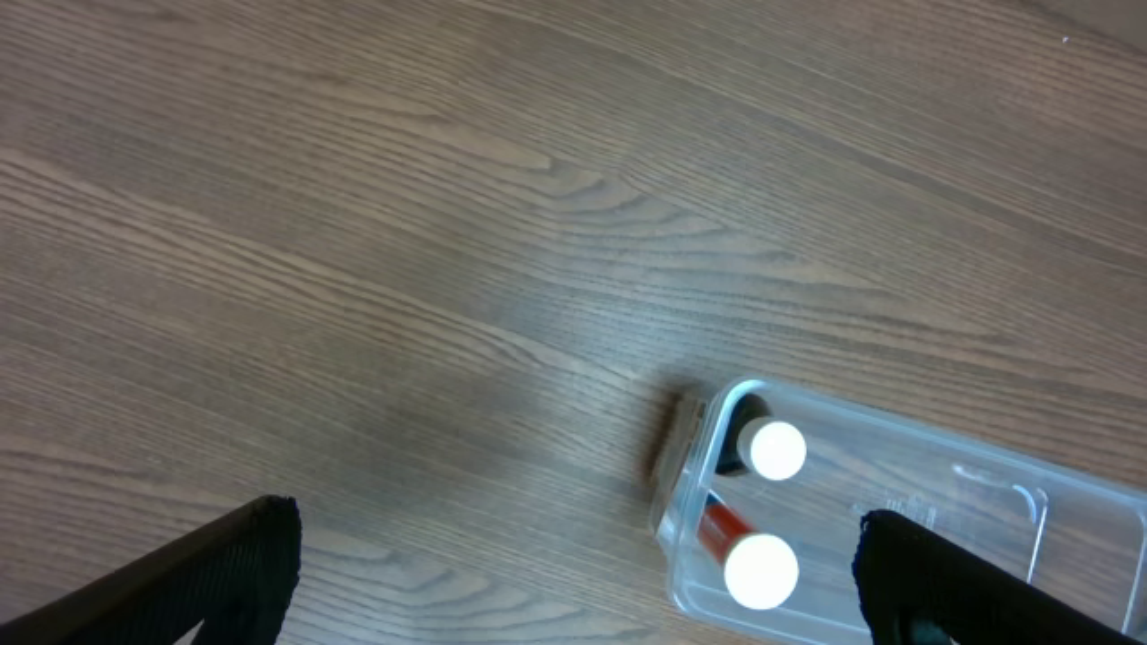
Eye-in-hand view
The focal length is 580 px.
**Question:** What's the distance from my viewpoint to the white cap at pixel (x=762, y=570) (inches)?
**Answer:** 10.4 inches

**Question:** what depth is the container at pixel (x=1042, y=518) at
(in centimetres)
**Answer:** 43.6 centimetres

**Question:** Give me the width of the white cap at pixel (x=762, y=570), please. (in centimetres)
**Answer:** 3.4 centimetres

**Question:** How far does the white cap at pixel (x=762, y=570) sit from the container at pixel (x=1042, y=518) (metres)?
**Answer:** 0.319 metres

